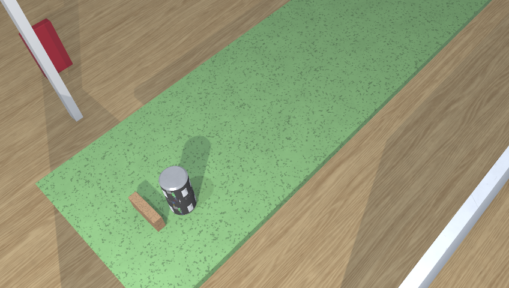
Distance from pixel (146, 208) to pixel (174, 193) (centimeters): 9.8
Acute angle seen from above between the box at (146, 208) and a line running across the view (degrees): 45
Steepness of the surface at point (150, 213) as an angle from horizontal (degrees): 1
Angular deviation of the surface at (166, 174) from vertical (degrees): 90
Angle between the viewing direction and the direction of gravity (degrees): 37
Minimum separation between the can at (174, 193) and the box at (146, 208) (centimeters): 3.3
